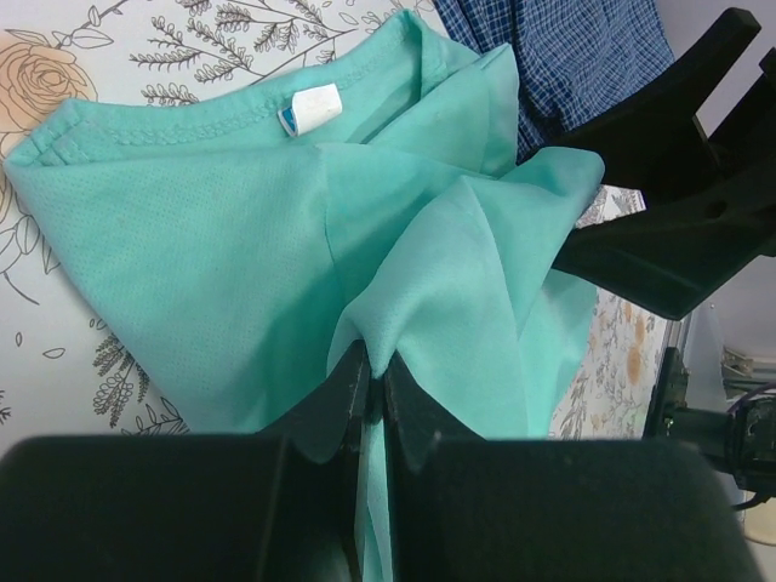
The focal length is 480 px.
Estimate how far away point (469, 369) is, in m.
0.18
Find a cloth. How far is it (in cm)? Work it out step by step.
Location: (238, 247)
Edges: (35, 216), (570, 228)
Size in pixels = sqrt((570 - 35)^2 + (228 - 216)^2) = 535 px
True size ≈ 20.6 cm
Depth = focal length * true size / size in pixels = 480 * 20.6 / 535 = 18.5 cm
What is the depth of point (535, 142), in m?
0.33
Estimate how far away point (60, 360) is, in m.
0.14
